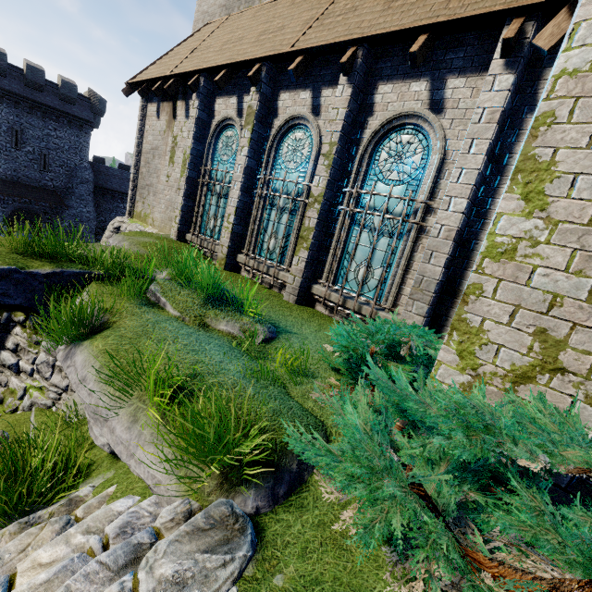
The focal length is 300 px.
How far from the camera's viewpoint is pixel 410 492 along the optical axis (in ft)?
4.94

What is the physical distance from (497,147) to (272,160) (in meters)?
5.46

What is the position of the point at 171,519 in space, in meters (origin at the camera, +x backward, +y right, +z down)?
(-2.38, -1.00, 1.80)

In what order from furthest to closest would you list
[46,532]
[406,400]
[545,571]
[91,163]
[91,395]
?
[91,163] → [91,395] → [46,532] → [406,400] → [545,571]

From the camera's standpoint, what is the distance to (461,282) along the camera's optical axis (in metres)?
5.55

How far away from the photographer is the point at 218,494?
2576 millimetres

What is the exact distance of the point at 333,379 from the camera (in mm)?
4414

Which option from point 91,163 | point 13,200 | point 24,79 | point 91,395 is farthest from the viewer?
point 91,163

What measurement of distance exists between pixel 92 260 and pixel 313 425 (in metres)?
5.57

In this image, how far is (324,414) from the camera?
12.1ft

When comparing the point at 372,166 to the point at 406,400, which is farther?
the point at 372,166

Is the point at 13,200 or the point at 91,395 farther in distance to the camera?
the point at 13,200

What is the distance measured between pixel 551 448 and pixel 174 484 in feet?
8.97

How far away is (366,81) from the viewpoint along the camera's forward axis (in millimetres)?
6629

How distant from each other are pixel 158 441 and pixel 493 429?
9.28 feet

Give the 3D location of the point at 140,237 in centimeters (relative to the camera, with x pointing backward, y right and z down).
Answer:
(-1000, -527, -198)

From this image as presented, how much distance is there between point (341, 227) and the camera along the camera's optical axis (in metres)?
7.02

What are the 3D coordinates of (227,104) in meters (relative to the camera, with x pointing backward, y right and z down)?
(-9.61, -2.24, -6.20)

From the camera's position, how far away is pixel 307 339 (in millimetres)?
5625

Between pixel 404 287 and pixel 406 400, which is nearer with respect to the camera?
pixel 406 400

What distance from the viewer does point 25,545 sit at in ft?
8.18

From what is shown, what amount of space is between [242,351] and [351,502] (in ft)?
8.98

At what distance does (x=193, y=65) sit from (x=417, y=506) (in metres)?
13.1
